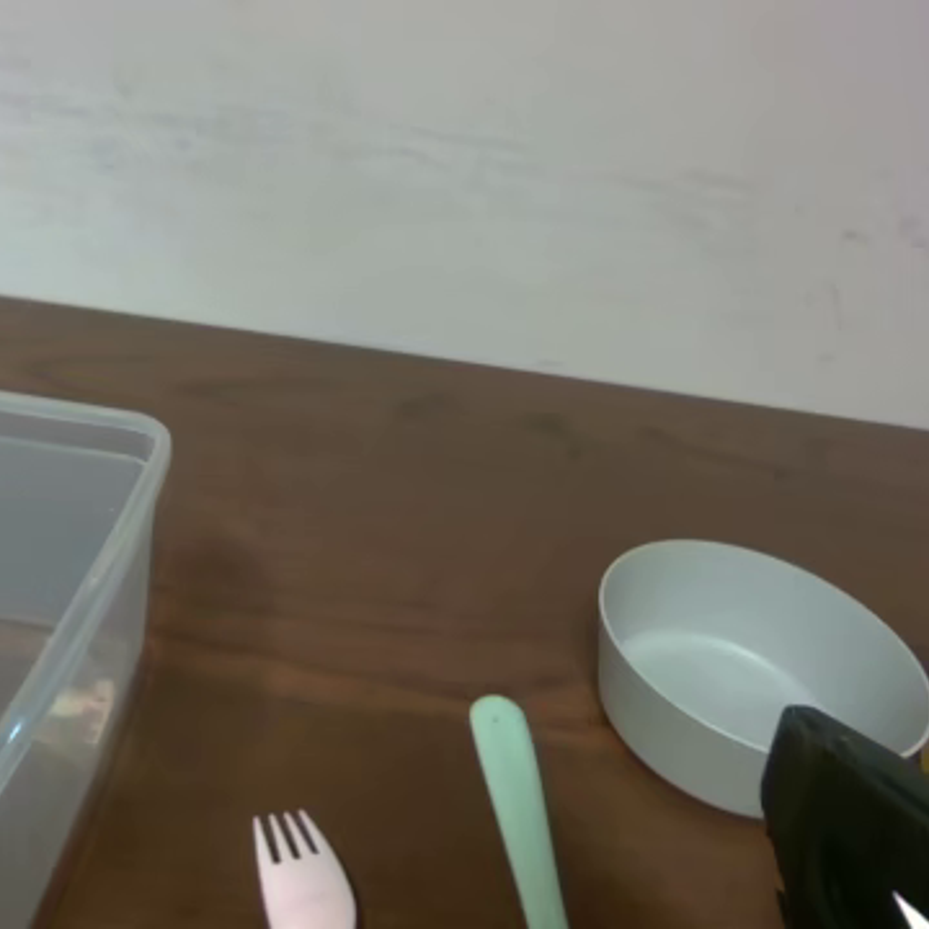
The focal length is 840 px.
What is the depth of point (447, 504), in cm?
45.1
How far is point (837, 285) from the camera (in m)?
0.565
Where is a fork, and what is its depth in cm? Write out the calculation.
Pixel: (300, 881)
Edge pixels: (262, 878), (338, 867)
Span in pixels = √((338 - 262)² + (878 - 867)²) = 77 px
Physical span ≈ 2.3 cm
Distance from the camera = focal length × physical span / span in pixels = 840 × 2.3 / 77 = 25.1 cm
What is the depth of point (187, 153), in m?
0.553
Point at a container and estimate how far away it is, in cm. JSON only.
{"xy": [736, 641], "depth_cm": 36.6}
